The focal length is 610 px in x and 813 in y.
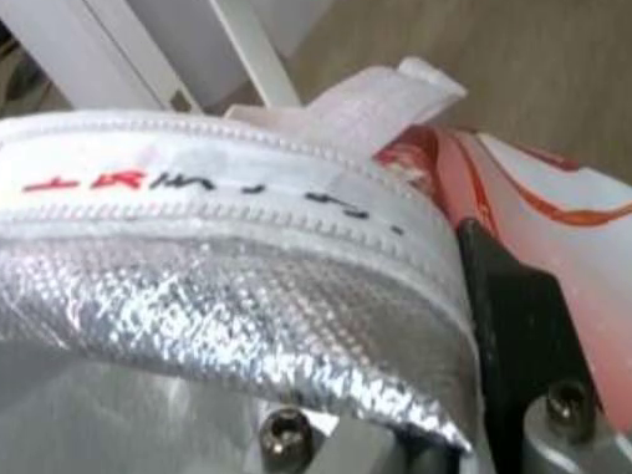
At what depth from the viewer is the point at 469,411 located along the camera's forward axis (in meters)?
0.092

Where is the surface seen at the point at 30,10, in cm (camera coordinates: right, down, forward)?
(-56.7, -34.2, 130.0)

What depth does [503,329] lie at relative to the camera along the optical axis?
10.3 cm

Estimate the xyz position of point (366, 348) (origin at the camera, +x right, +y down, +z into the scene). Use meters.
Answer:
(0.008, 0.013, 0.092)

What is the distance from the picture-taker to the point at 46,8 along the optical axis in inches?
50.45

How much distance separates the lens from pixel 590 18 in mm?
992

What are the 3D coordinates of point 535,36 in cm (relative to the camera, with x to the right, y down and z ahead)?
(39.8, -27.2, 105.0)

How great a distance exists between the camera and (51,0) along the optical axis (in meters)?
1.268

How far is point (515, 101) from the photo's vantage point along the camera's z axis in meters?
0.997

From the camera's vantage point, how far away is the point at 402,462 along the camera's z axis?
85 mm

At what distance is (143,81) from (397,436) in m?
1.312

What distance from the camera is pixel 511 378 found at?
0.094m

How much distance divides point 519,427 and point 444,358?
1.4cm

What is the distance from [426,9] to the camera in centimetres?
129.4

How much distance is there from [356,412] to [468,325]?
26mm
